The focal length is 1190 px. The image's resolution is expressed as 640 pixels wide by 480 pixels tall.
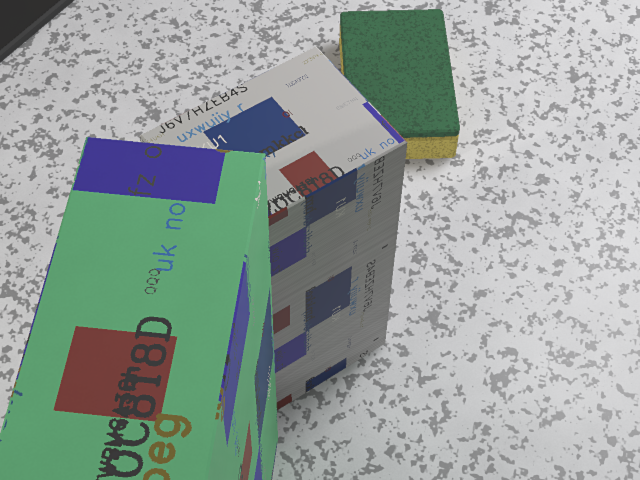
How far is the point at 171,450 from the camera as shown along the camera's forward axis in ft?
1.096

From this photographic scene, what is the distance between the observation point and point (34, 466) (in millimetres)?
331

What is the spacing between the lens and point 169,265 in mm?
369

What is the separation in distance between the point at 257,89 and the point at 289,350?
126 mm

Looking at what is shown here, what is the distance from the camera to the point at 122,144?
0.396m

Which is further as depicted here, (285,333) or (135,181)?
(285,333)

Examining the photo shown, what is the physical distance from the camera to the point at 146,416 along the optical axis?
0.340 m

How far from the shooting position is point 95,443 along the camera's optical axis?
1.099 ft

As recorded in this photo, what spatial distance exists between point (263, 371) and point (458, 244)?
0.208 metres

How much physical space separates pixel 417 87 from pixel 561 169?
93 mm

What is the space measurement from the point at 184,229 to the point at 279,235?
0.093 m

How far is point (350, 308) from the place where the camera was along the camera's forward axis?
55.2 centimetres

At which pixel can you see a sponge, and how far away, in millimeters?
[404,75], 677 millimeters

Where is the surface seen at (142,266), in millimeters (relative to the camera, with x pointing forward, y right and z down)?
(369, -55, 8)

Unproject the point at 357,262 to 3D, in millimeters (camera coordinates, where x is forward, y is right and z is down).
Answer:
(523, 16, 10)

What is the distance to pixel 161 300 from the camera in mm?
362

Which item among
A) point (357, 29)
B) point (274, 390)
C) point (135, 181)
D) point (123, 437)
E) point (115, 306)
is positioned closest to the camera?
point (123, 437)

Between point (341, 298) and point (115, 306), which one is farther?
point (341, 298)
